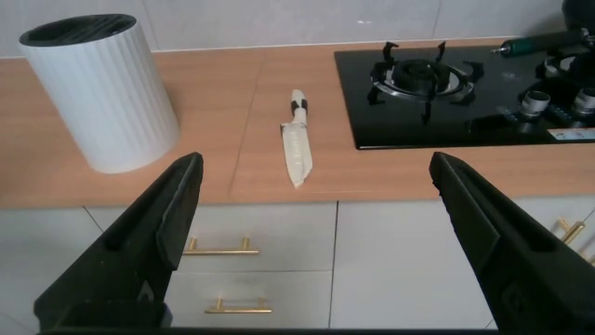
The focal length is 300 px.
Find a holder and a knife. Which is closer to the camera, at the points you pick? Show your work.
Holder: at (102, 88), depth ~ 38.8 cm
Knife: at (297, 140), depth ~ 49.5 cm
Compare the depths: 38.8 < 49.5
Answer: holder
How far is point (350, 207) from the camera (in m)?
0.452
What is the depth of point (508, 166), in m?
0.447
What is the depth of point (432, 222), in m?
0.466
